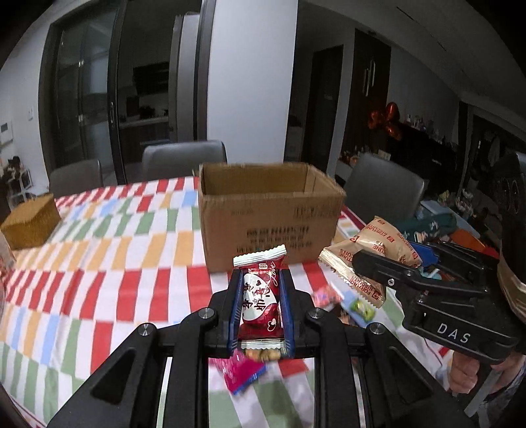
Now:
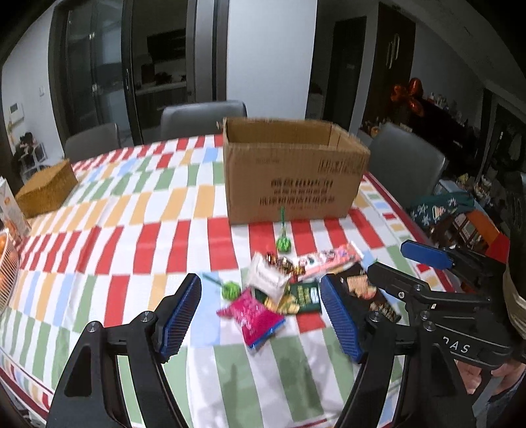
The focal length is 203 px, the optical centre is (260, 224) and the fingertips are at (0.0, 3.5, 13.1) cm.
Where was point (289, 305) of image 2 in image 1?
[270, 352]
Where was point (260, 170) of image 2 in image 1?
[236, 221]
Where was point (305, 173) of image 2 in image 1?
[281, 221]
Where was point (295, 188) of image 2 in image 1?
[271, 236]
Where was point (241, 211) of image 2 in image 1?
[219, 261]
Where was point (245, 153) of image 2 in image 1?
[219, 205]
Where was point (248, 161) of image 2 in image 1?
[223, 213]
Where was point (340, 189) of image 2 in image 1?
[317, 233]
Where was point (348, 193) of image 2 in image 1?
[325, 236]
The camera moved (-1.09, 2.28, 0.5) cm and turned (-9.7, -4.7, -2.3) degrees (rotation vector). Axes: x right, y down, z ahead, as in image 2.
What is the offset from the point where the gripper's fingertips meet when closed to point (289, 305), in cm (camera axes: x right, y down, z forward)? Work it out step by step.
Match in image 1: (270, 352)
Lens distortion: too large to triangulate
Depth by eye ≈ 24.3 cm
Right of the camera ≈ 3.7 cm
Down from the camera ≈ 10.3 cm
From the fingertips = (right, down, depth) − fingertips = (3.7, 10.3, 24.3) − (0.0, 3.5, 13.1) = (3.7, 6.8, 11.2) cm
Would the fingertips close on that exact spot? no
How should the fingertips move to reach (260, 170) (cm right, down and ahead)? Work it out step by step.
Match in image 1: (236, 221)
Lens distortion: too large to triangulate
Depth by eye ≈ 27.7 cm
Right of the camera ≈ 0.1 cm
Down from the camera ≈ -7.5 cm
From the fingertips = (right, down, depth) − fingertips = (0.1, -7.5, 27.7) − (0.0, 3.5, 13.1) = (0.1, -11.0, 14.6) cm
Would the fingertips close on that exact spot? no
